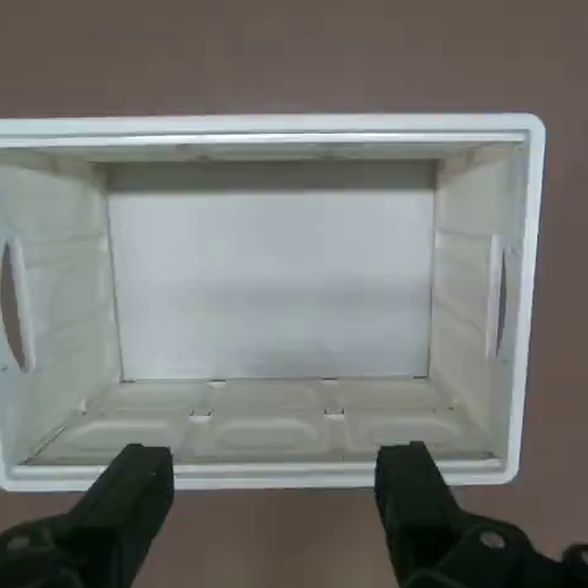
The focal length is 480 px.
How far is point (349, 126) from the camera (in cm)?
32.4
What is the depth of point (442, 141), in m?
0.334
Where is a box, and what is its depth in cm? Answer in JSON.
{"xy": [272, 297], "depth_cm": 54.3}
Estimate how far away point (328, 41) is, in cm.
52.0
